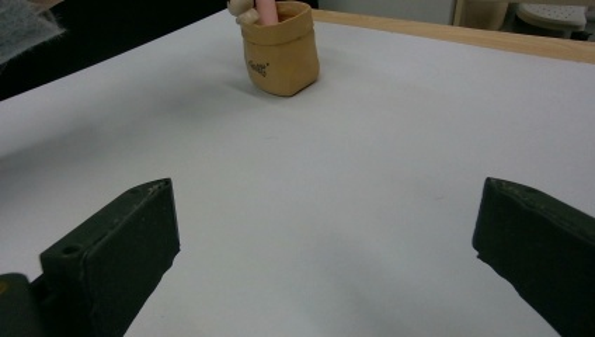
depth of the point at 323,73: 0.36 meters
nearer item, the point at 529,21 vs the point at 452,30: the point at 452,30
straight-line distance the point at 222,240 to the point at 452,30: 0.42 meters
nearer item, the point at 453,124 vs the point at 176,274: the point at 176,274
